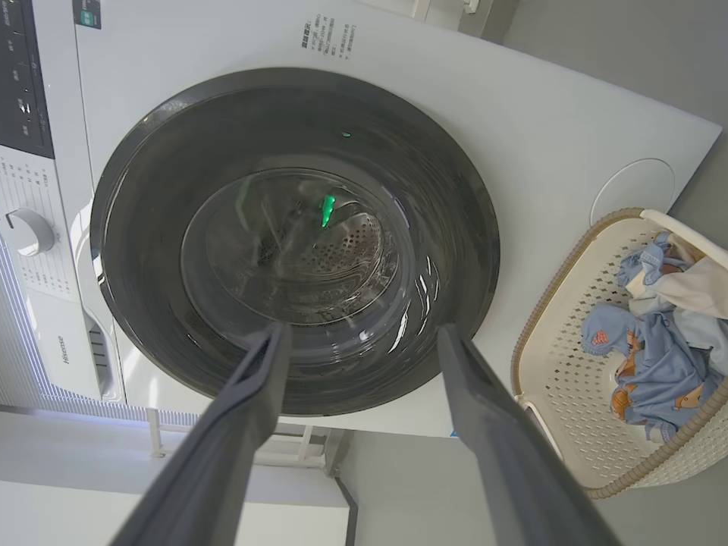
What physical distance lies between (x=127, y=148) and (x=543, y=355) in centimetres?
55.7

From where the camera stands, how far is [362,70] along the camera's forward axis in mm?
346

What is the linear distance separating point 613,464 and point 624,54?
627 millimetres

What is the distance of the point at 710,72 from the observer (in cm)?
46.7

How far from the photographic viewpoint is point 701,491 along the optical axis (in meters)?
0.394

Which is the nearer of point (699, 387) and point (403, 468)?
point (699, 387)

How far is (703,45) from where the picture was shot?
481mm

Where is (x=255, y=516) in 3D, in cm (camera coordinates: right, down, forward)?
(-45.3, 101.2, 152.0)

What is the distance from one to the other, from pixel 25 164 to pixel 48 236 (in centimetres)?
8.1

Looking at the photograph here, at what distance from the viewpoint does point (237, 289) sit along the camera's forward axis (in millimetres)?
508

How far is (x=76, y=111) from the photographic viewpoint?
0.336 meters

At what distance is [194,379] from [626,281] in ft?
1.836

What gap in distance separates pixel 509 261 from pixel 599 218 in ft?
0.386

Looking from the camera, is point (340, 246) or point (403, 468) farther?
point (403, 468)

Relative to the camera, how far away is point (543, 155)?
0.412 metres

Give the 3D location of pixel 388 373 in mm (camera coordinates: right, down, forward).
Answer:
(34, 143, 534)

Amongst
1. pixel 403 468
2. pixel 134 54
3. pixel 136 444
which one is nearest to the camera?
pixel 134 54

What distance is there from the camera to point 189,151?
0.345 m

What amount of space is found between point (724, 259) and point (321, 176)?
364mm

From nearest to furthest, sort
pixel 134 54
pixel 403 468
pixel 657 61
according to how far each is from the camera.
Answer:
1. pixel 134 54
2. pixel 657 61
3. pixel 403 468

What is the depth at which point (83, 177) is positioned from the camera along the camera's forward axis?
37.0cm

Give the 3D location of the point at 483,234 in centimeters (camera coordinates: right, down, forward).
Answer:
(13.0, -4.2, 41.6)
